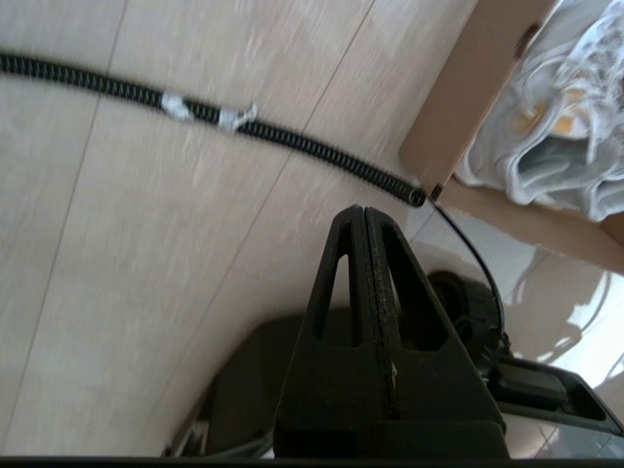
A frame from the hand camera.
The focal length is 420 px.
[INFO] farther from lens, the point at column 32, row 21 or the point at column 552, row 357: The point at column 552, row 357
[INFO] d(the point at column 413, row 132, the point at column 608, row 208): 22cm
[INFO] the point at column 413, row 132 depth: 48cm
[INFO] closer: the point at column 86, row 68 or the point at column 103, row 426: The point at column 86, row 68
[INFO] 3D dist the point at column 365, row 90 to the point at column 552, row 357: 60cm
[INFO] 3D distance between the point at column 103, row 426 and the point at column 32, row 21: 66cm
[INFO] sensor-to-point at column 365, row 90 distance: 46cm
